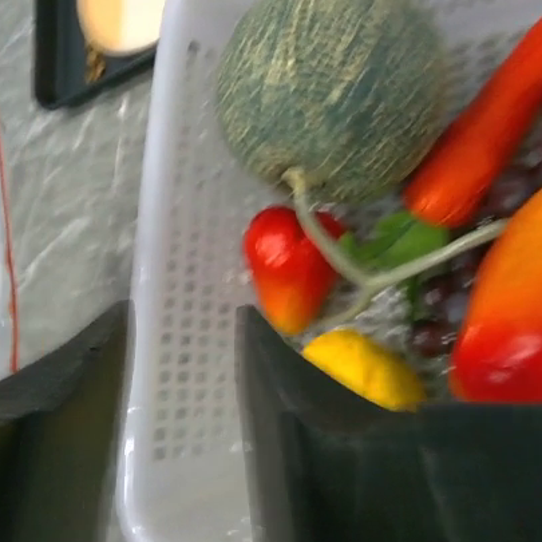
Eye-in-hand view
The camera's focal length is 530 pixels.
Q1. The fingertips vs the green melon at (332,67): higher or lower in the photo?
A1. Lower.

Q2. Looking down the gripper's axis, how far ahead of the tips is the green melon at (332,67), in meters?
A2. Approx. 0.123 m.

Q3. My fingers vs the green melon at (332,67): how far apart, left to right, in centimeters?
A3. 6.0 cm to the right.

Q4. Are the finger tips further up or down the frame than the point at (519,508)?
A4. Up.

